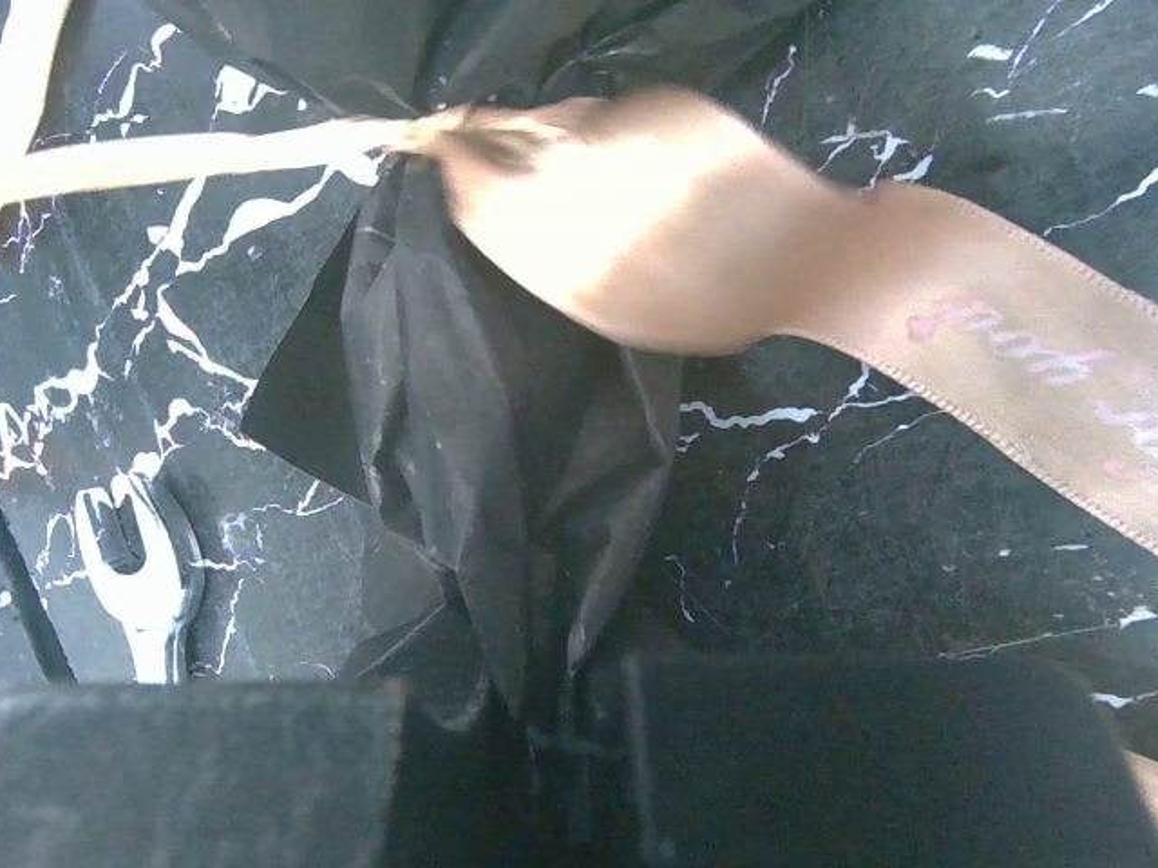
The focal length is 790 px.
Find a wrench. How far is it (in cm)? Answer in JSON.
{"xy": [149, 583], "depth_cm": 22.0}
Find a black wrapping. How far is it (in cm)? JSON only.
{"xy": [442, 398], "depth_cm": 8.6}
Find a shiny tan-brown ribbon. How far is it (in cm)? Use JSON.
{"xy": [628, 199], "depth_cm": 9.0}
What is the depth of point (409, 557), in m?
0.092
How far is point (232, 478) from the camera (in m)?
0.203
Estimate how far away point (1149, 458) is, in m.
0.104
